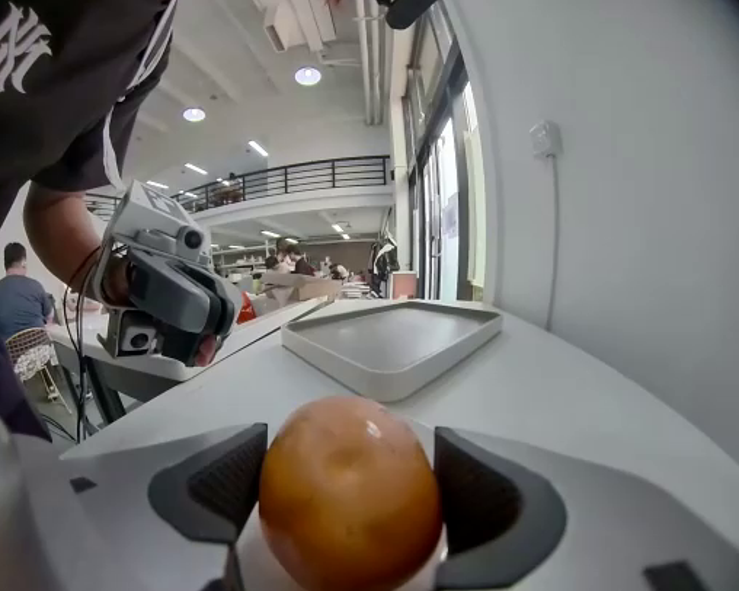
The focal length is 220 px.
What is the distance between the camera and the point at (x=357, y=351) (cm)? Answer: 33.3 cm
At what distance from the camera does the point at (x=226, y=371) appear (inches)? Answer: 10.6 in
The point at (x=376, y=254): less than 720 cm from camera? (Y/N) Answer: Y
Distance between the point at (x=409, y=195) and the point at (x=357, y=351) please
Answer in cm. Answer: 414.1 cm
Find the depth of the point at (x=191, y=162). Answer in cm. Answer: 427.5 cm
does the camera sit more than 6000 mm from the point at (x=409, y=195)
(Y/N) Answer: N
